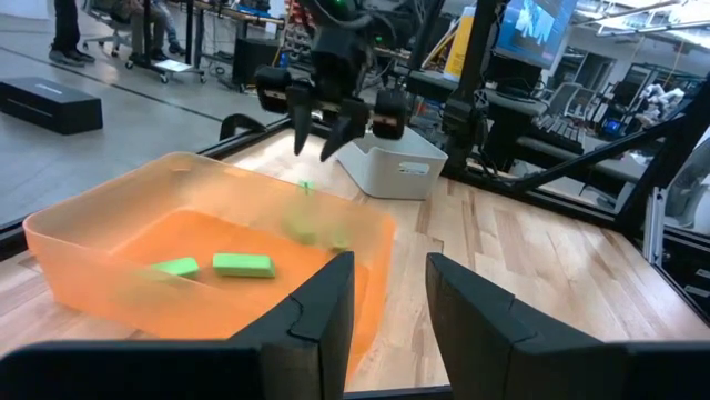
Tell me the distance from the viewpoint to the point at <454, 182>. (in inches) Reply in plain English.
The point at <454, 182> sits about 25.9 inches away.

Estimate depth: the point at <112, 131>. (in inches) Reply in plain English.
The camera is 80.1 inches from the point at <112, 131>.

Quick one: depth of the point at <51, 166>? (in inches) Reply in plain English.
64.4 inches, roughly.

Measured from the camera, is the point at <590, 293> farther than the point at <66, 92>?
No.

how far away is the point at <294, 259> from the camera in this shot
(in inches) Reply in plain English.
About 14.3 inches from the camera.

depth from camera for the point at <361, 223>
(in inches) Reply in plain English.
Estimated at 14.9 inches.

